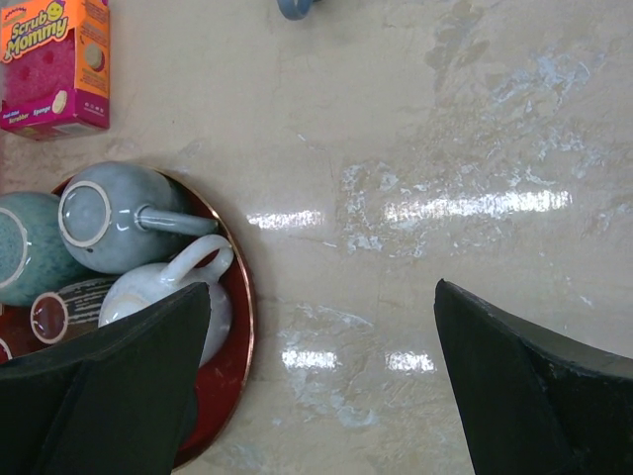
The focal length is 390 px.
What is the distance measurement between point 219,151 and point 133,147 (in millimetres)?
104

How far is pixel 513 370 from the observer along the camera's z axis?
86 mm

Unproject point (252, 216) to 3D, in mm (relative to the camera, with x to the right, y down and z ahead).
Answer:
(-66, -25, 359)

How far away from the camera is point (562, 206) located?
28.4 cm

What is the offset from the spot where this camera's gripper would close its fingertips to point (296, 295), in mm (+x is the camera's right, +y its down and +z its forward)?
(-23, 28, 195)

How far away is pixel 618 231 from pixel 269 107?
0.30 m

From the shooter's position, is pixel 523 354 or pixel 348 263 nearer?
pixel 523 354

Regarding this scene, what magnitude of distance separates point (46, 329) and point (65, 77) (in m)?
0.24

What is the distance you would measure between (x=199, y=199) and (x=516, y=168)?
26.5 centimetres

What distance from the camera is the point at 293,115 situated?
350mm

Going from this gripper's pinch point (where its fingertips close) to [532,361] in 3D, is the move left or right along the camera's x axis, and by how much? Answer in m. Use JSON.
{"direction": "right", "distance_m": 0.044}

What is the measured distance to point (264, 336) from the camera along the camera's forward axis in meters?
0.35

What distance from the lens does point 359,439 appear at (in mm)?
325

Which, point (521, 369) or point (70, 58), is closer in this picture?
point (521, 369)

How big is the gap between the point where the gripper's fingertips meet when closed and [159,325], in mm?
62

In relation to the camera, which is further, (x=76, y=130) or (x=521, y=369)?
(x=76, y=130)

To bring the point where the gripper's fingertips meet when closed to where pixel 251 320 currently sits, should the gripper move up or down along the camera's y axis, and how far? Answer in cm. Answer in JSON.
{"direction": "down", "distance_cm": 4.6}

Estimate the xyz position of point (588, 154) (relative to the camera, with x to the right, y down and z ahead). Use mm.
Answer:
(192, -64, 280)

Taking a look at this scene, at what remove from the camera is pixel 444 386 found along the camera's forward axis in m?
0.31

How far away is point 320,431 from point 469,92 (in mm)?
307

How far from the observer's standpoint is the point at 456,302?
0.12m

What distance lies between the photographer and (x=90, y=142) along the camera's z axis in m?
0.42

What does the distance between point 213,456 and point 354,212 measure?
0.27m

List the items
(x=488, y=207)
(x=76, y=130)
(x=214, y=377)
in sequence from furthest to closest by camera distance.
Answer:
(x=76, y=130), (x=214, y=377), (x=488, y=207)

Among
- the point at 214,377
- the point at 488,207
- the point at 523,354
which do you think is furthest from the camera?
the point at 214,377

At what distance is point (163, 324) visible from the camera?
10.8 cm

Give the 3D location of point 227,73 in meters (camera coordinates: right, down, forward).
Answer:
(-0.092, -0.163, 0.371)
